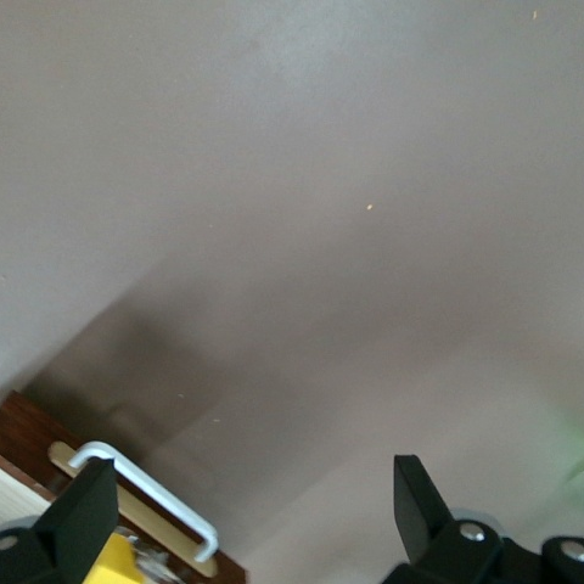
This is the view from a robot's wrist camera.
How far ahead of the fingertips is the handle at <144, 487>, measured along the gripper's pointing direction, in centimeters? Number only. 25.4
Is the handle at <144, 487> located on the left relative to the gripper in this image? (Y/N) Y
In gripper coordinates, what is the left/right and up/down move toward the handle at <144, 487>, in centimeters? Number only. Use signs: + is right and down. -11.9, 14.9
